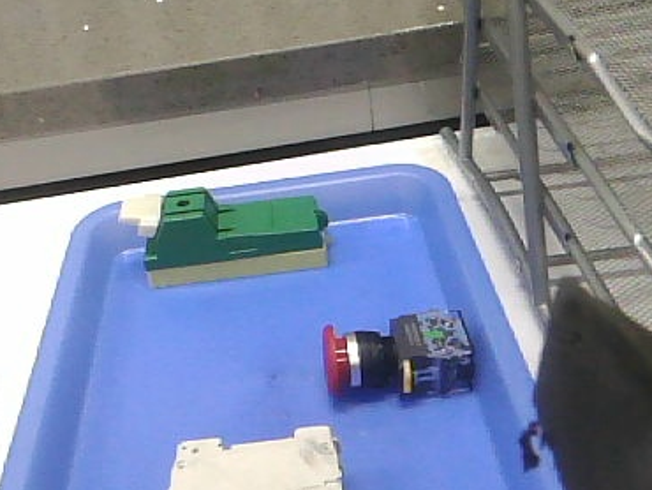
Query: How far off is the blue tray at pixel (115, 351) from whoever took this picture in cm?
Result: 52.5cm
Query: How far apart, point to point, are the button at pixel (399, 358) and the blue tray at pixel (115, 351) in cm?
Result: 17.7cm
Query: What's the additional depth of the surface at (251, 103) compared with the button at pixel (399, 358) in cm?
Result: 20.1cm
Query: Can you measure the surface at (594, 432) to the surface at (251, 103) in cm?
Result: 58.2cm
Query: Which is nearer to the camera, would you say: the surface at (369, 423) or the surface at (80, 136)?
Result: the surface at (369, 423)
